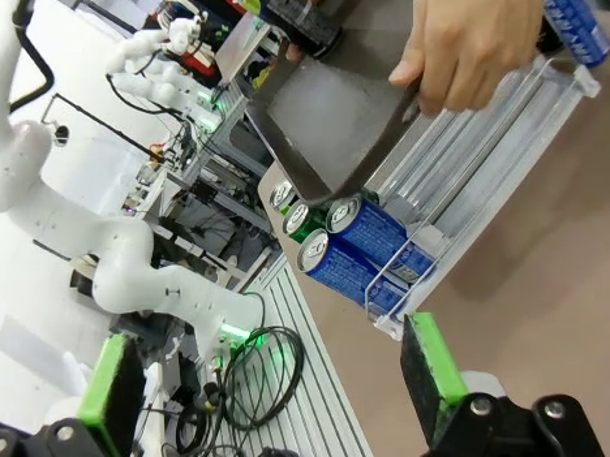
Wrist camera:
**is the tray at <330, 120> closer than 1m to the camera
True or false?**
True.

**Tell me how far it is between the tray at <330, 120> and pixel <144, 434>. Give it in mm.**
Roughly 1030mm.

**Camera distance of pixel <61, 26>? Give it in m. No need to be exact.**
Roughly 3.45m.

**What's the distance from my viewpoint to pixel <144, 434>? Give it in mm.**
Roughly 1143mm.

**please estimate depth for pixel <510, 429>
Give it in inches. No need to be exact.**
Roughly 4in.

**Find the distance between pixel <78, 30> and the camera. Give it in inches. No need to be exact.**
Roughly 139in.

